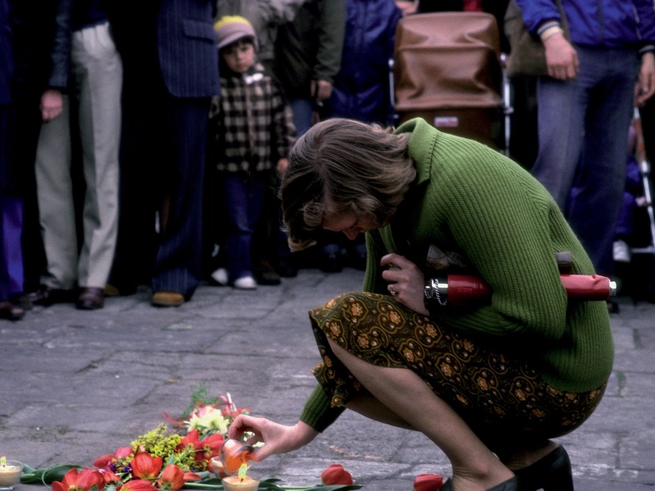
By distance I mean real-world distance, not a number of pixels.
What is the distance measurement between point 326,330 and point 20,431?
1406 mm

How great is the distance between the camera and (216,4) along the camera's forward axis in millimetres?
6979

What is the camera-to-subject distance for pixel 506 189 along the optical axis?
2.76 meters

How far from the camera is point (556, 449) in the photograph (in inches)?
121

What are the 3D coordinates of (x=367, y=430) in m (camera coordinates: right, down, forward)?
(0.13, 0.58, 4.00)

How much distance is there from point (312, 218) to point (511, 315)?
1.58ft

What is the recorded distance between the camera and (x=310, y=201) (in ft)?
9.14

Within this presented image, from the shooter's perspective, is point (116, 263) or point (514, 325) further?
point (116, 263)

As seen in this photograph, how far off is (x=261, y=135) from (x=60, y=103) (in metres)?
1.29

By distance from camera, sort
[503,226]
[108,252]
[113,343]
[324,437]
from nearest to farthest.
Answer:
[503,226], [324,437], [113,343], [108,252]

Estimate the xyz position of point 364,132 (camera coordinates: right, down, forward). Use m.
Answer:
(0.08, -0.25, 2.81)

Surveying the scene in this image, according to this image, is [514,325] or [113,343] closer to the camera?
[514,325]

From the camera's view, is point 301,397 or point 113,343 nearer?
point 301,397

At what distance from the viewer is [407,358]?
2884 mm

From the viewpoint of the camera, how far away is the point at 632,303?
6.80 m

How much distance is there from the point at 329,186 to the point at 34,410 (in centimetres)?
184

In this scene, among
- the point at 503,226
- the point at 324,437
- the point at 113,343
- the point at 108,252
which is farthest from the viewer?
the point at 108,252

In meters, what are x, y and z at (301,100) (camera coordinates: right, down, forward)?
(-0.16, -0.86, 7.56)

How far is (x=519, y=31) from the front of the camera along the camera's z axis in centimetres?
616

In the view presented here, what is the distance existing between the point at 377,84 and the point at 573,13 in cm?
196

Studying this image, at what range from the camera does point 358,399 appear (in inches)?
120

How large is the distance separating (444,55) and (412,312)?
417 centimetres

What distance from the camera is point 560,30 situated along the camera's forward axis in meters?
5.91
